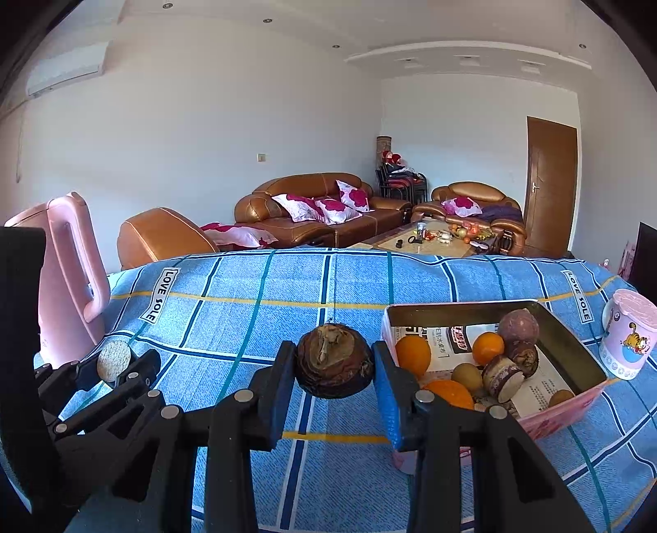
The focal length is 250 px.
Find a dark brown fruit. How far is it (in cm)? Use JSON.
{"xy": [334, 363], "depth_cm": 10.2}
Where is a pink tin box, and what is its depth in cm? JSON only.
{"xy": [421, 322], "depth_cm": 25.2}
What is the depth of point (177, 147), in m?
1.690
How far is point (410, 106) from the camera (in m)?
3.401
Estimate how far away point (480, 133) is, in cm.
294.3
